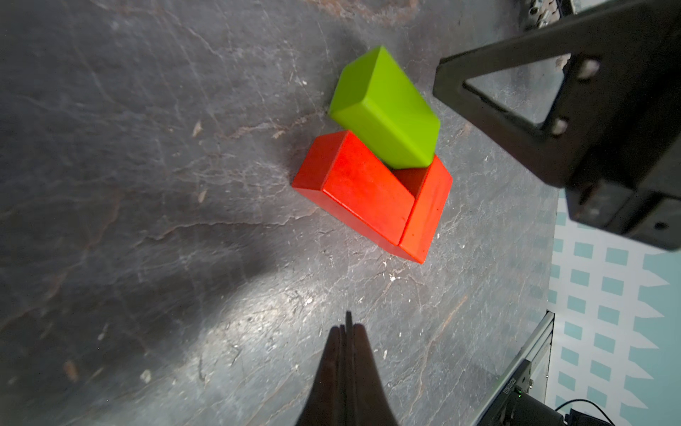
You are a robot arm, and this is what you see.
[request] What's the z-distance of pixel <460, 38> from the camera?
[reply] 8.1 inches
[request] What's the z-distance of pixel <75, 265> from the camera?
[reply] 3.0 inches
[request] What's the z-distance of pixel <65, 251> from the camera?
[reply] 2.9 inches
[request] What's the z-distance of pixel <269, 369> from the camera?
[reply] 4.8 inches
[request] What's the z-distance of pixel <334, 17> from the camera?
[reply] 5.0 inches
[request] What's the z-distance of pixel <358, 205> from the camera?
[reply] 4.3 inches
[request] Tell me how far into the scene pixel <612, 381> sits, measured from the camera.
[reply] 20.0 inches
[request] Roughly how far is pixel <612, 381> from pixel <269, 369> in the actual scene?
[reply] 30.4 inches
